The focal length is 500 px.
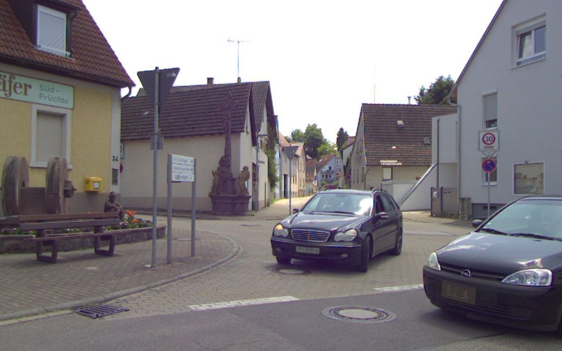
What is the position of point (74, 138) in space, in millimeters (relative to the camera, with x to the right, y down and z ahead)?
(-6697, -1165, 15863)

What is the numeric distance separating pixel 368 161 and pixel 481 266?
38.9 metres

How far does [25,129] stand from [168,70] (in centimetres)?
844

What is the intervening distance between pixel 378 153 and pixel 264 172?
10463mm

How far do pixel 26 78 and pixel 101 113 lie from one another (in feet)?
9.18

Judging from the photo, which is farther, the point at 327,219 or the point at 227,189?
the point at 227,189

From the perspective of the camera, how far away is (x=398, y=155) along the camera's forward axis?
45.1 meters

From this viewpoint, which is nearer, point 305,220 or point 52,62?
point 305,220

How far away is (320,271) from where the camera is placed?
8.39 metres

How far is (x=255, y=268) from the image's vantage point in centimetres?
835

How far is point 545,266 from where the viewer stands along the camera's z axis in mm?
5402

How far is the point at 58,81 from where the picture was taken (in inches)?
605

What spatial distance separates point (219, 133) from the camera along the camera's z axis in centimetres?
2559

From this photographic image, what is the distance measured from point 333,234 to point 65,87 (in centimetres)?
1097

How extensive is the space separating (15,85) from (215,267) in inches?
386

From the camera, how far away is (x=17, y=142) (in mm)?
14273

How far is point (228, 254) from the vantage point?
971cm

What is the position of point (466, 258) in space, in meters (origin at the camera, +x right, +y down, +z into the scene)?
(2.22, 0.96, 6.20)

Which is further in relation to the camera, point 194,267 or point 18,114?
point 18,114

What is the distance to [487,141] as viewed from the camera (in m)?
23.1

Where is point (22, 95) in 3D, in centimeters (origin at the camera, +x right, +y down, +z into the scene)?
(-764, -227, 1440)

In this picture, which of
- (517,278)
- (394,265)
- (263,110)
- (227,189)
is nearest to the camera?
(517,278)

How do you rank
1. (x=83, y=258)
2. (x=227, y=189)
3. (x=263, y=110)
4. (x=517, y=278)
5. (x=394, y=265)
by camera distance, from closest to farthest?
(x=517, y=278) < (x=83, y=258) < (x=394, y=265) < (x=227, y=189) < (x=263, y=110)
